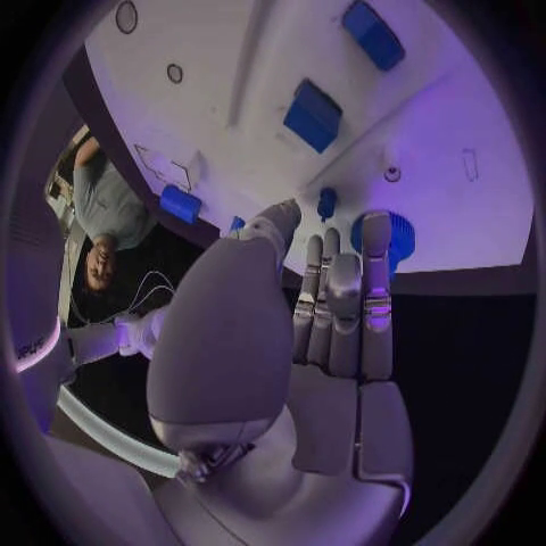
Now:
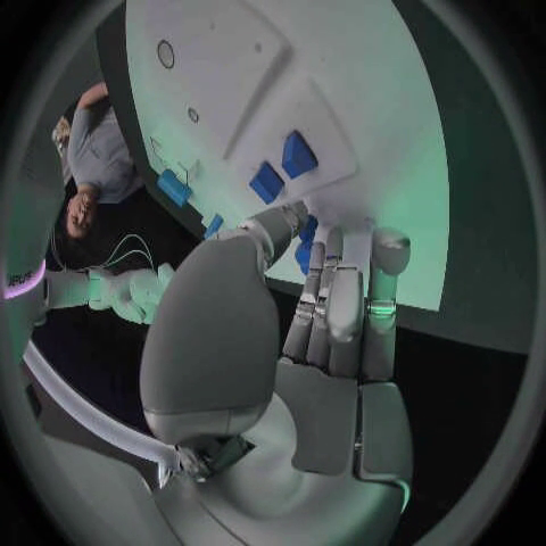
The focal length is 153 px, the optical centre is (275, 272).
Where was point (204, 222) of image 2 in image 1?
[222, 235]
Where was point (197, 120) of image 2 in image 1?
[181, 77]
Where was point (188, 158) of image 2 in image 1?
[184, 153]
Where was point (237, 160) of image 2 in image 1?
[252, 116]
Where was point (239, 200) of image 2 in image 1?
[263, 186]
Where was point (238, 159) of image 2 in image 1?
[254, 113]
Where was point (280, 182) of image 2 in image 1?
[336, 114]
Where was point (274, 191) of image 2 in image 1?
[333, 126]
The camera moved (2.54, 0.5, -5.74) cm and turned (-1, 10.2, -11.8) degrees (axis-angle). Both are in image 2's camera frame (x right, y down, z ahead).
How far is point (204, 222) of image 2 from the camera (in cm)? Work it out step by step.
Same point in image 1: (222, 235)
Lens distortion: too large to triangulate
Estimated depth ~ 31.9 cm
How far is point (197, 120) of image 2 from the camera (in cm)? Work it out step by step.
Same point in image 1: (181, 77)
Lens distortion: too large to triangulate
Estimated depth ~ 9.7 cm
